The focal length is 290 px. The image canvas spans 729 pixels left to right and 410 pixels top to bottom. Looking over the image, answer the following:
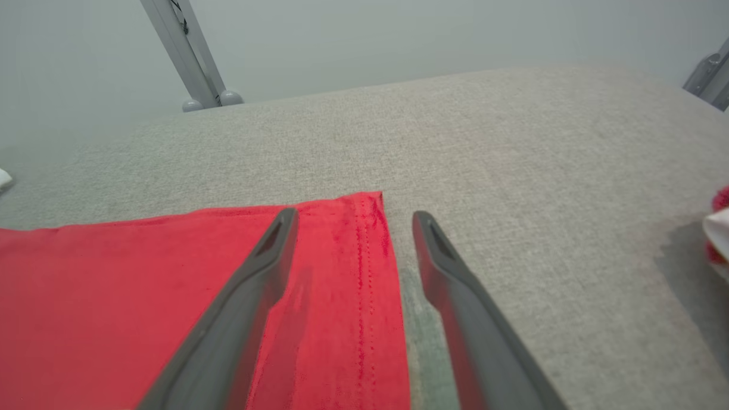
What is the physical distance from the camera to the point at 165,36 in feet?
1.485

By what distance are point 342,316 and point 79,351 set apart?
4.30 inches

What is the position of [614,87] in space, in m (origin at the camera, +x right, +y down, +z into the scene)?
(0.212, -0.100, 0.245)

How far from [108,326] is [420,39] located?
1.831 feet

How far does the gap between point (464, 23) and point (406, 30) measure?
101mm

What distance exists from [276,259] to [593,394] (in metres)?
0.117

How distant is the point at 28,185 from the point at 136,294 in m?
0.176

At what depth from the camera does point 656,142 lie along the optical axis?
18.9 cm

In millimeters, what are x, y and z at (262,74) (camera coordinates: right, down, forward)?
(-188, -240, 530)

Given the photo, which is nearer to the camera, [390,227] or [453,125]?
[390,227]

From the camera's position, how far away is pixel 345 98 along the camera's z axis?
0.863 ft

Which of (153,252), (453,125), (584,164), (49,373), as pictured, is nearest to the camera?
(49,373)

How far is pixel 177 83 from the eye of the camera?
1.664ft

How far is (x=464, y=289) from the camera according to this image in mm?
75

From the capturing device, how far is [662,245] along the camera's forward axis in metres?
0.137

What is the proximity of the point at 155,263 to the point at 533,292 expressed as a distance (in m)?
0.174

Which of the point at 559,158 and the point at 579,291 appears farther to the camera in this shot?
the point at 559,158

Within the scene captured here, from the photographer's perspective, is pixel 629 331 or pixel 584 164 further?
pixel 584 164

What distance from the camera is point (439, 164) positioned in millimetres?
181

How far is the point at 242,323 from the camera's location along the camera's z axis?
0.067 m

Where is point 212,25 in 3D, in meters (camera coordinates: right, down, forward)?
(-0.247, -0.292, 0.462)

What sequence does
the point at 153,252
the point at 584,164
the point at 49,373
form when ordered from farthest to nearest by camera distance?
the point at 584,164
the point at 153,252
the point at 49,373

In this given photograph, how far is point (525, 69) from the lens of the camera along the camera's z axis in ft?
0.931
